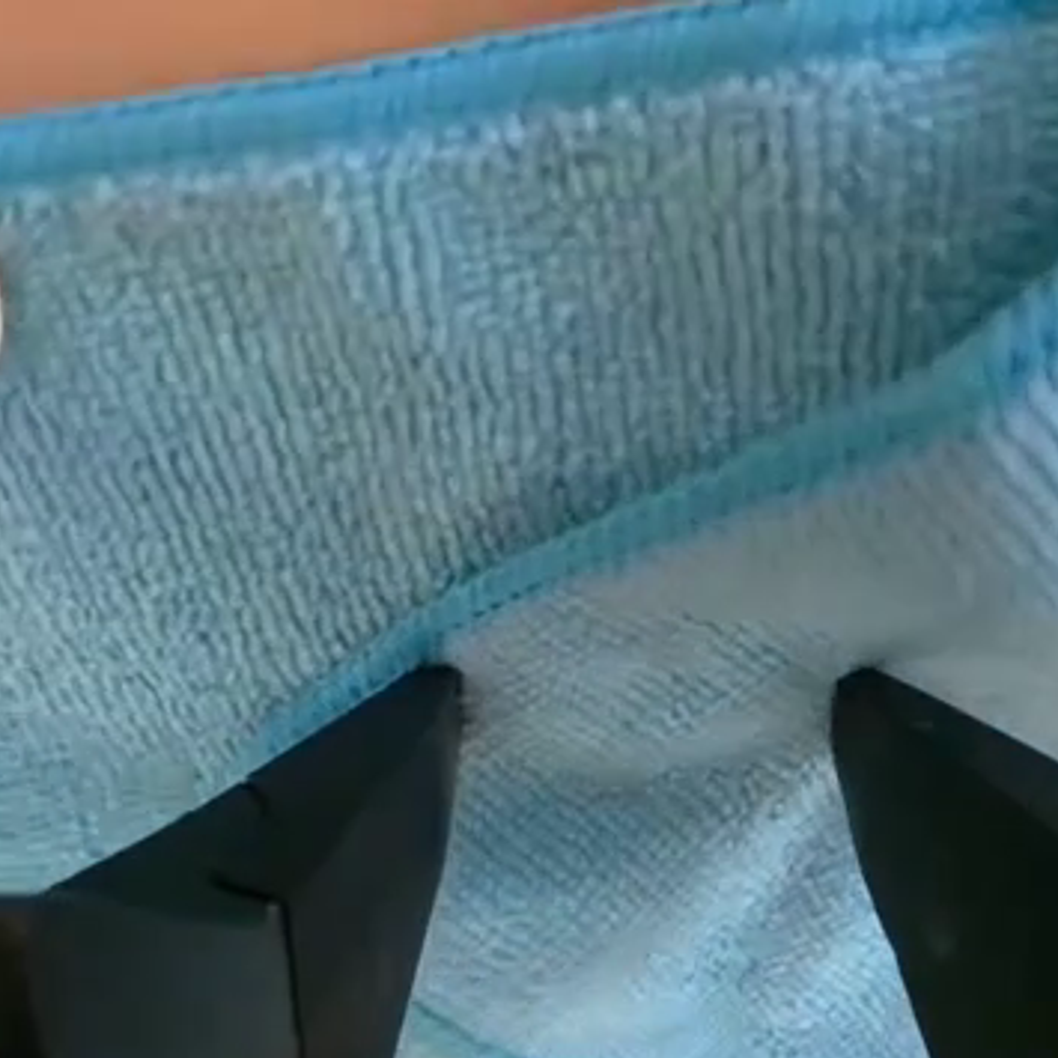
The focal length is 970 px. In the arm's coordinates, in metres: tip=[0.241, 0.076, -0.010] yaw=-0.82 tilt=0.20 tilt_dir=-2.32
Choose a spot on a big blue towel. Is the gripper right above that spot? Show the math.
Big blue towel: pixel (666, 359)
Spot straight below the gripper: (649, 713)
Gap right in the picture ≈ 0.000 m
Gap up in the picture ≈ 0.041 m
Picture right, in the arm's axes = (cos(yaw), sin(yaw)) = (cos(-0.82), sin(-0.82)) = (0.682, -0.731)
Picture up, in the arm's axes = (-sin(yaw), cos(yaw)) = (0.731, 0.682)
Move = gap right × picture right + gap up × picture up = 0.000 × (0.682, -0.731) + 0.041 × (0.731, 0.682) = (0.030, 0.028) m
Target = tip + move = (0.241, 0.076) + (0.030, 0.028) = (0.271, 0.104) m
Length of the move = √(0.030² + 0.028²) = 0.041 m
Lined up (within 0.02 m)? 0.041 ≥ 0.02, so no
